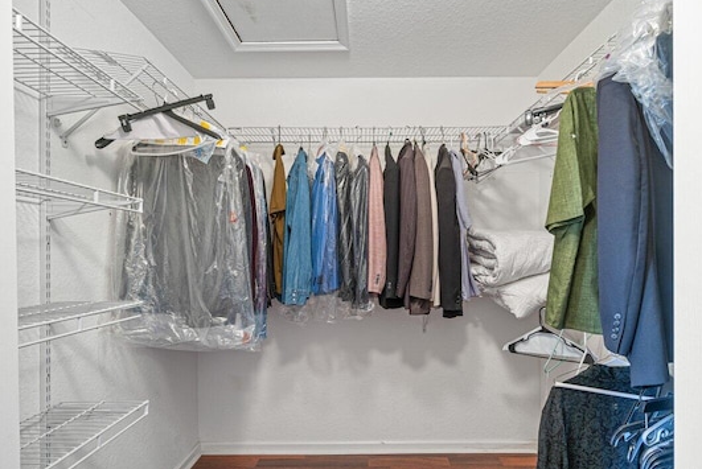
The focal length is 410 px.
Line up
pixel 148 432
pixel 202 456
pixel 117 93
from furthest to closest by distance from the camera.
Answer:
pixel 202 456
pixel 148 432
pixel 117 93

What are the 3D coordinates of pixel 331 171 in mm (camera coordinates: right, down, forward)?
(-101, -324, 2107)

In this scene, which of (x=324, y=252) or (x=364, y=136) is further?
(x=364, y=136)

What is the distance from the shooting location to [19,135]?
1213 mm

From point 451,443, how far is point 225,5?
2629 mm

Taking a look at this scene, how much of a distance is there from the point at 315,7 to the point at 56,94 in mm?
1082

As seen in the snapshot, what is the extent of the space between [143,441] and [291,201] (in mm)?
1314

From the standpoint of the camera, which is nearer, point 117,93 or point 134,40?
point 117,93

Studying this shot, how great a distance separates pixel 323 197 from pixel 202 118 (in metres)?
0.78

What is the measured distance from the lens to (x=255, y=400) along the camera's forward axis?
2519 mm

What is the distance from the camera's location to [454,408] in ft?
8.19

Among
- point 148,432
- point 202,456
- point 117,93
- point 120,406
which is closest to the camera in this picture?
point 117,93

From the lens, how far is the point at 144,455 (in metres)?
1.87

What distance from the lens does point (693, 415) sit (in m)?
0.64

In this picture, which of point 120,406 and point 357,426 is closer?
point 120,406

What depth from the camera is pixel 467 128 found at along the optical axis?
2536 mm

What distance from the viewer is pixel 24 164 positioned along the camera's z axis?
1.24m

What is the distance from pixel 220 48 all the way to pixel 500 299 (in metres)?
1.98

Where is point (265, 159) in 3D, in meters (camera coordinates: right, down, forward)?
(-0.53, -0.46, 2.52)

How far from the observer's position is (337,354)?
2.53 meters

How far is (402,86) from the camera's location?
255 cm

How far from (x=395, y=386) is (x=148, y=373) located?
140 centimetres

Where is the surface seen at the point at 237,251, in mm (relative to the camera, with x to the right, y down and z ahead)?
(-484, 74, 1743)
